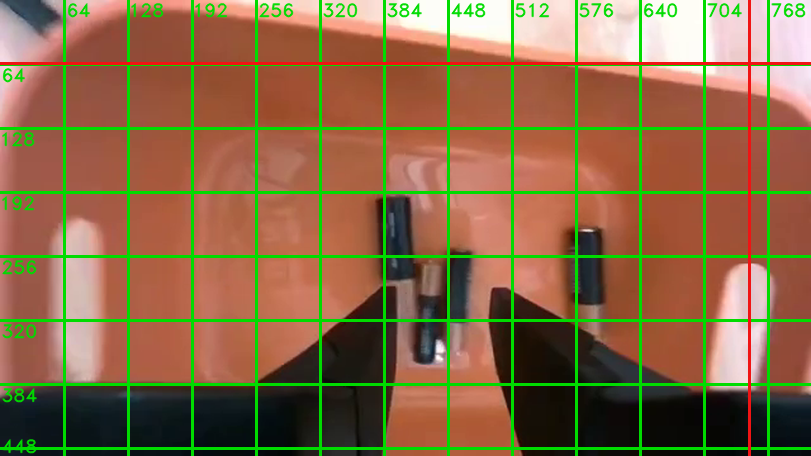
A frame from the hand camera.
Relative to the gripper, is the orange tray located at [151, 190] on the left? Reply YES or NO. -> YES
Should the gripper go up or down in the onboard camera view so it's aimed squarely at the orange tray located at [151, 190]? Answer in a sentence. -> I'd say up.
